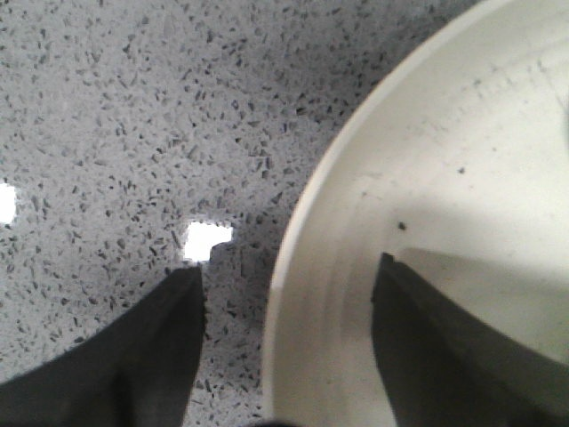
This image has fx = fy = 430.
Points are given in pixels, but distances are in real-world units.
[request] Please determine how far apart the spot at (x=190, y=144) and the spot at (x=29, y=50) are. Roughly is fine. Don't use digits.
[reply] Six centimetres
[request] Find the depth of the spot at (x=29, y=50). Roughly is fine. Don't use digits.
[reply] Fourteen centimetres
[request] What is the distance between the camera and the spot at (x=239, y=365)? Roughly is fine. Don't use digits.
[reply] Fourteen centimetres
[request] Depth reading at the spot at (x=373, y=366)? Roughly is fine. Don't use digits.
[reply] Thirteen centimetres
